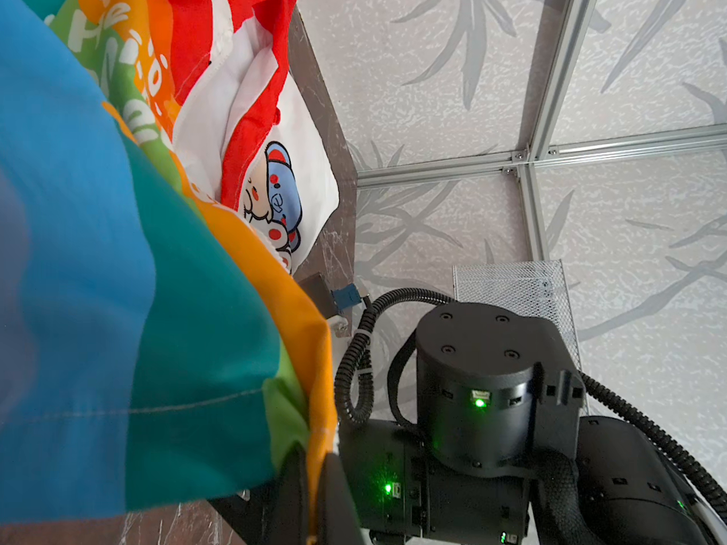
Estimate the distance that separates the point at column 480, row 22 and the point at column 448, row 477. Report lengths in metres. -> 0.634 metres
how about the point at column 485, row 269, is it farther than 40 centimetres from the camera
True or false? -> true
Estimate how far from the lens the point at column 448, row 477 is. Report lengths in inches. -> 8.2 inches
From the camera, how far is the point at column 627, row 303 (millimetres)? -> 786 millimetres
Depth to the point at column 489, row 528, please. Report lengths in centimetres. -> 20.7 centimetres
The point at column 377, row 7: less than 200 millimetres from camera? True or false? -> false
